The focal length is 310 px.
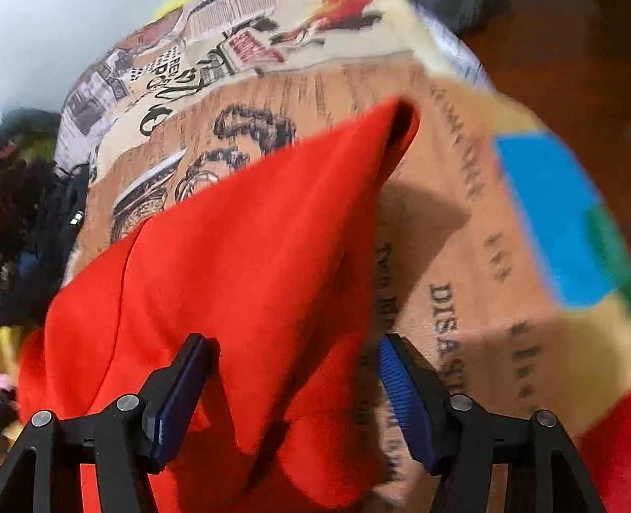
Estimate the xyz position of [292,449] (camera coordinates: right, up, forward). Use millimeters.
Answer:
(-6, -62, 87)

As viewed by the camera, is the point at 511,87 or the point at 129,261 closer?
the point at 129,261

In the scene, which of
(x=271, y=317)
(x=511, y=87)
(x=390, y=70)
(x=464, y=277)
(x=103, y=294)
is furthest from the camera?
(x=511, y=87)

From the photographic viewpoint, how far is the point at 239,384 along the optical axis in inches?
3.66

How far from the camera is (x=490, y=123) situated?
15.3 cm

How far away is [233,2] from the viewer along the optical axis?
416mm

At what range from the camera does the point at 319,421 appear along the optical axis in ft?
0.30

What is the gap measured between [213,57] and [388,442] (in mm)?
512

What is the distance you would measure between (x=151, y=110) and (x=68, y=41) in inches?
54.46

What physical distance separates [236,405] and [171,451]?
3.2cm

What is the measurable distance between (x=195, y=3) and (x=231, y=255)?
2.157ft

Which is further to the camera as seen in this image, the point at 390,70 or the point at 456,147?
the point at 390,70

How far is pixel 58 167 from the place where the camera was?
416mm

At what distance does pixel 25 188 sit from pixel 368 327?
1.648 ft

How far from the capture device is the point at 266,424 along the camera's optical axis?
89 millimetres

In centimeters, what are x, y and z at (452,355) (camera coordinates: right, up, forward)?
(5.2, -3.6, 10.4)

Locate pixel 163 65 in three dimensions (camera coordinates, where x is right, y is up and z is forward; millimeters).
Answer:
(-274, 360, 454)

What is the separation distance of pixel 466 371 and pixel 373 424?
0.04 metres

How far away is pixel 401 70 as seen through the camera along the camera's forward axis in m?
0.21

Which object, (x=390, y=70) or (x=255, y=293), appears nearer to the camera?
(x=255, y=293)

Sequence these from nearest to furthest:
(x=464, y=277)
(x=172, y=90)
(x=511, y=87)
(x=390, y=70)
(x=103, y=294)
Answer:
(x=464, y=277), (x=103, y=294), (x=390, y=70), (x=172, y=90), (x=511, y=87)

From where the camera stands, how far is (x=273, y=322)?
93 millimetres

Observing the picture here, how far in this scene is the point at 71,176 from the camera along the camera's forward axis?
0.41m
